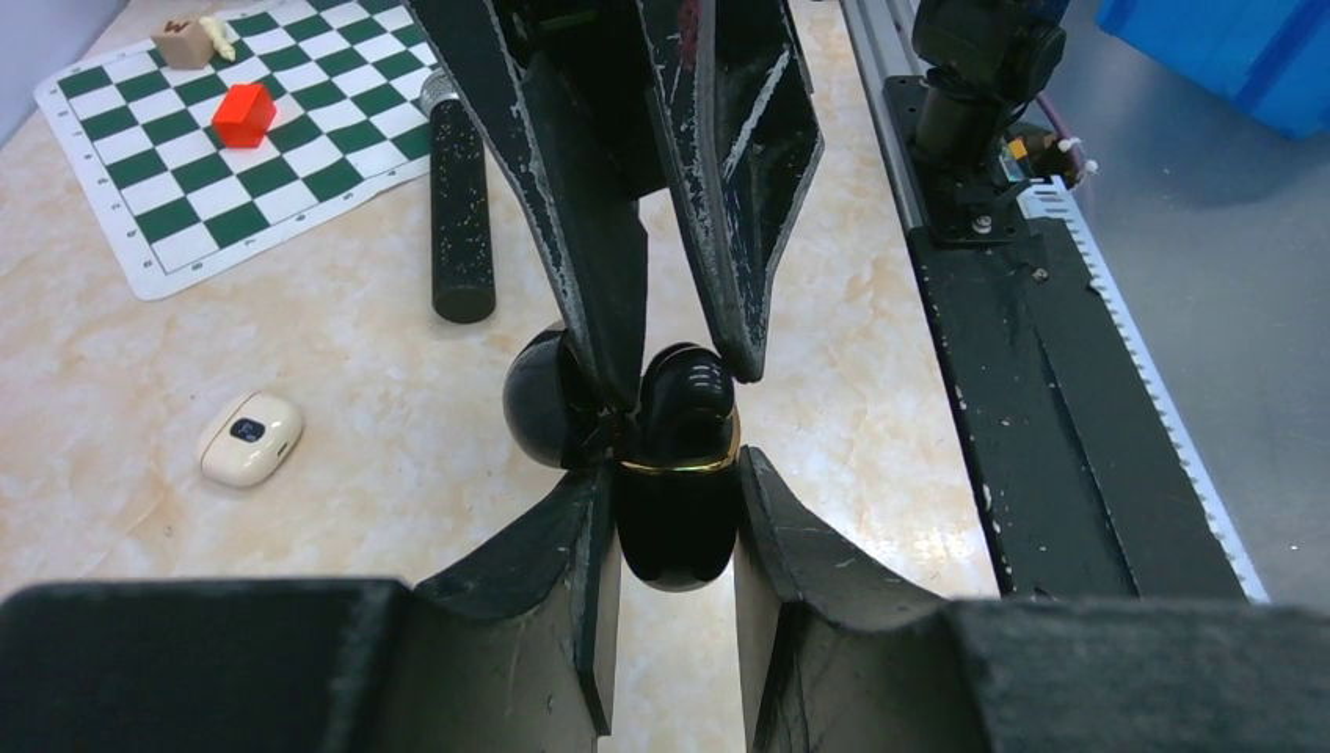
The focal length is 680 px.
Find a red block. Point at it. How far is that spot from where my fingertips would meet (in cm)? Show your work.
Where the fingertips would meet: at (675, 464), depth ≈ 14.9 cm
Red block: at (247, 110), depth ≈ 52.7 cm
Ahead = object depth − fingertip depth = 52.7 − 14.9 = 37.8 cm
Right of the fingertips ≈ -33.7 cm
Down from the fingertips ≈ -22.8 cm
Total distance = √(ahead² + right² + down²) = √(37.8² + (-33.7)² + (-22.8)²) = 55.5 cm
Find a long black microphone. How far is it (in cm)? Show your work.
Position in the image: (458, 200)
Edge pixels: (432, 198), (487, 195)
Size in the image = √((487 − 432)² + (198 − 195)²) = 55 px
Real size ≈ 3.6 cm
Depth = focal length × real size ÷ size in the image = 680 × 3.6 ÷ 55 = 44.5 cm
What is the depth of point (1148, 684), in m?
0.031
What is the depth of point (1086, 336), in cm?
43.0
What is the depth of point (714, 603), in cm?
34.1
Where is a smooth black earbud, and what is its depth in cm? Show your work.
Position in the image: (551, 411)
Edge pixels: (524, 350), (576, 467)
Size in the image = √((576 − 524)² + (467 − 350)²) = 128 px
Real size ≈ 2.4 cm
Depth = focal length × real size ÷ size in the image = 680 × 2.4 ÷ 128 = 12.8 cm
